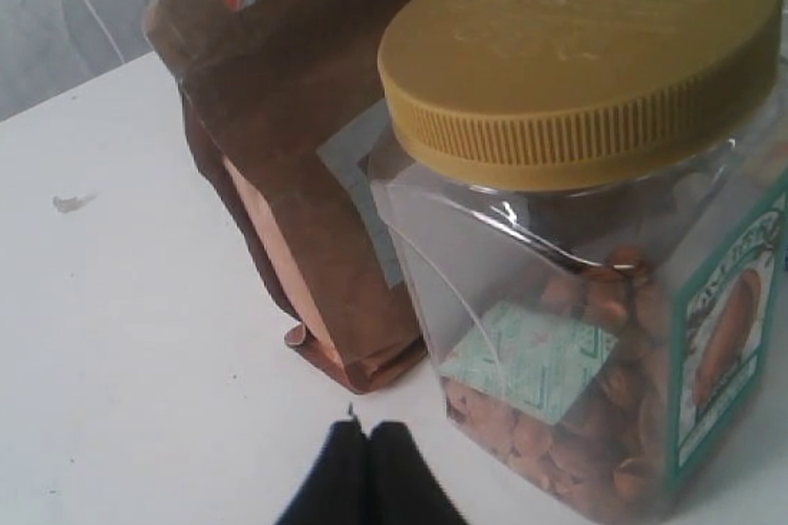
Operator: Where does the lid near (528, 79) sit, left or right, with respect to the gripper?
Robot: It's right for the lid near (528, 79).
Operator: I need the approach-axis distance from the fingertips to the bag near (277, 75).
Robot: Around 14.1 cm to go.
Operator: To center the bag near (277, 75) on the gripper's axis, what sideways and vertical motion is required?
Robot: To center the bag near (277, 75) on the tool axis, the gripper moves 2.9 cm to the left and 5.4 cm up.
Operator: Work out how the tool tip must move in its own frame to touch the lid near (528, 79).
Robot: It's 3.2 cm to the right, 6.0 cm up and 4.8 cm forward.
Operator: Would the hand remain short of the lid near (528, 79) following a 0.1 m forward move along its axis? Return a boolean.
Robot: false
